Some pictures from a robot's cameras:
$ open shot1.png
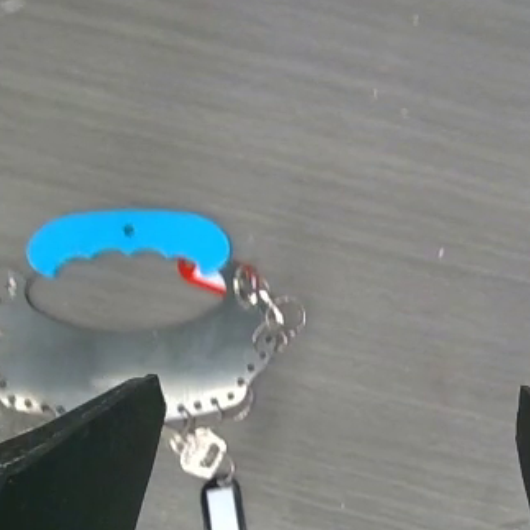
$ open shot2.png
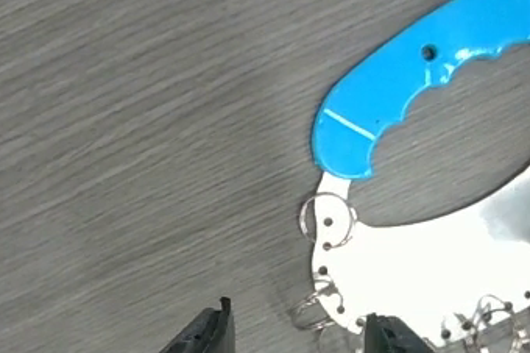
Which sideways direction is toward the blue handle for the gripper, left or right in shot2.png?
Right

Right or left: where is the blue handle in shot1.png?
Left

